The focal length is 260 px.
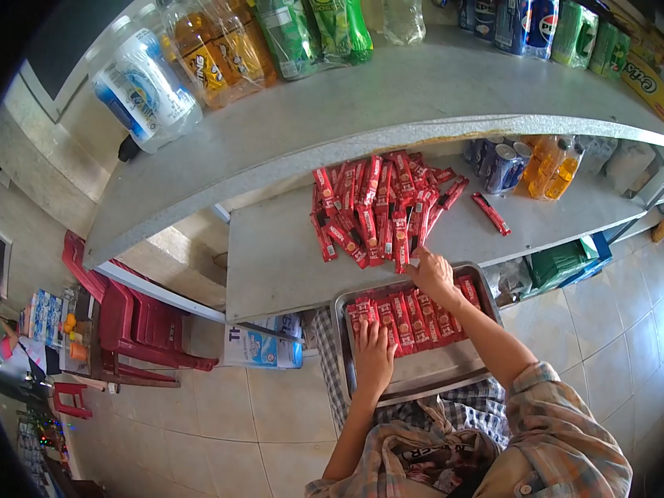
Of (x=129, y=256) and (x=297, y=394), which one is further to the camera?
(x=297, y=394)

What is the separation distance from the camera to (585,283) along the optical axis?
80.4 cm

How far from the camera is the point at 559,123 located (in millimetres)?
162

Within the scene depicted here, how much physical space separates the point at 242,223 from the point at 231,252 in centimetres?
9.4

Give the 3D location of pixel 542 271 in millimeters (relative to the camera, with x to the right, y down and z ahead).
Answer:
(783, 70, 711)

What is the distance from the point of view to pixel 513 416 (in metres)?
0.24

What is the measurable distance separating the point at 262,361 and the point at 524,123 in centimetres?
99.2

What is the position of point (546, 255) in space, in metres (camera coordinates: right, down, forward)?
(0.764, 0.009, 0.675)

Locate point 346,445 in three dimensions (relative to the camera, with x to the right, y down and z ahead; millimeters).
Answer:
(15, 339, 344)

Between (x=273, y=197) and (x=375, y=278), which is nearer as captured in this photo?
(x=375, y=278)

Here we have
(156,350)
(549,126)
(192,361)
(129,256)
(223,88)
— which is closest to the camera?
(549,126)

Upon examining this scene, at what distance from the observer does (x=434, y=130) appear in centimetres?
18.9

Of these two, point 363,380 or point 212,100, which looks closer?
point 212,100

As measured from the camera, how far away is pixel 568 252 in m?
0.60

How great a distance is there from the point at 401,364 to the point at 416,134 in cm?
44.4

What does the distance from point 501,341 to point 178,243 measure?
3.087 feet

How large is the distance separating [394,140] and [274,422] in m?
1.19

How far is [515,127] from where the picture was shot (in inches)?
6.95

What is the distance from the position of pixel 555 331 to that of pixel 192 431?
1.95m

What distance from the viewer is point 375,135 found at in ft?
0.64

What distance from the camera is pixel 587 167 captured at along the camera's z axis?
0.51m

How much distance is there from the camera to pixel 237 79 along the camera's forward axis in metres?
0.27

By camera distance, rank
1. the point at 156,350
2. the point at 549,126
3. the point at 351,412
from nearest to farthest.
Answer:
the point at 549,126 → the point at 351,412 → the point at 156,350
